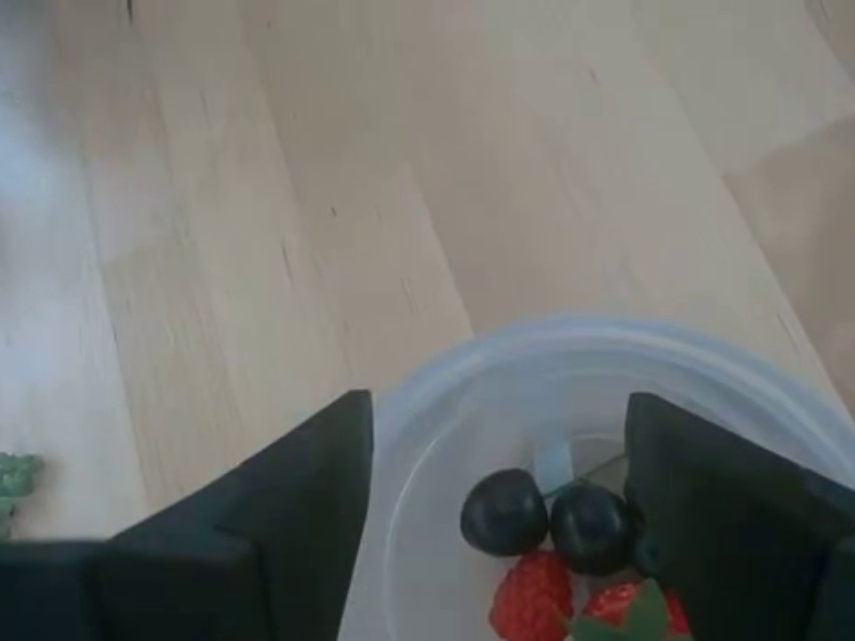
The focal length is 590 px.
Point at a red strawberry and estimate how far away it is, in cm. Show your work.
Pixel: (530, 616)
Endpoints: (500, 582), (568, 617)
Size in pixels = sqrt((568 - 500)^2 + (617 - 582)^2) = 76 px
Actual size: about 2.0 cm
Depth = focal length * actual size / size in pixels = 590 * 2.0 / 76 = 15.5 cm
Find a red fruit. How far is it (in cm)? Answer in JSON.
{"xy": [606, 607], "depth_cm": 15.3}
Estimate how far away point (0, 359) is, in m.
0.257
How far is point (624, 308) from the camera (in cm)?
18.8
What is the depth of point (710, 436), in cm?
8.4
